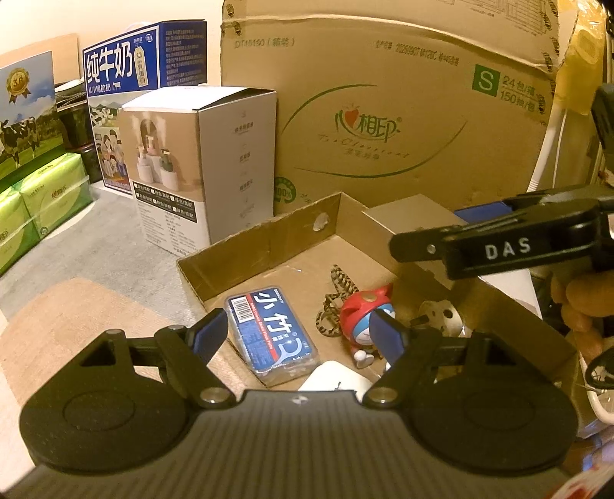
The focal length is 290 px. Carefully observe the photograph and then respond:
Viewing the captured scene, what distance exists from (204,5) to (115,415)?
1234mm

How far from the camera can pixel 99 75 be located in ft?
1.022

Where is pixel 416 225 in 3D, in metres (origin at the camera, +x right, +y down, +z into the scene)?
(0.085, -0.013, 0.195)

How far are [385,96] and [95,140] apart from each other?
0.481m

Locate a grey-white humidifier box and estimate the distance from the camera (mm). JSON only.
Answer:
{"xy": [200, 161], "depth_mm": 230}

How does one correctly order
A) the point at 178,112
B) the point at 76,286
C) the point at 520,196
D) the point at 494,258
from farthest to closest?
the point at 76,286 > the point at 178,112 > the point at 520,196 > the point at 494,258

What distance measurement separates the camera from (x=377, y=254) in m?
0.333

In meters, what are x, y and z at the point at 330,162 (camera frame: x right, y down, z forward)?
(0.038, -0.095, 0.329)

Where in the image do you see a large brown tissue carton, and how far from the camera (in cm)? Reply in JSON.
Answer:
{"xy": [384, 115], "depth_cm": 27.2}

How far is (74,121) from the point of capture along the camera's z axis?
384mm

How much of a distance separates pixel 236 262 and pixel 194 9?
1121mm

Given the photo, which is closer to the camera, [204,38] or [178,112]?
[178,112]

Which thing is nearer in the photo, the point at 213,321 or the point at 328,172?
the point at 213,321

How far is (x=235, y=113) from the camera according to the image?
247 millimetres

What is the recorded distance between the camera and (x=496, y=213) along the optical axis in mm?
195

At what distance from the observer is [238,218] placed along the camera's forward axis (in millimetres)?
317

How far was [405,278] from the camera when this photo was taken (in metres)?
0.312

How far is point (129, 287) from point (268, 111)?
25.3 cm

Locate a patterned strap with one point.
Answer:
(338,299)

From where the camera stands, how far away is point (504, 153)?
0.238 meters
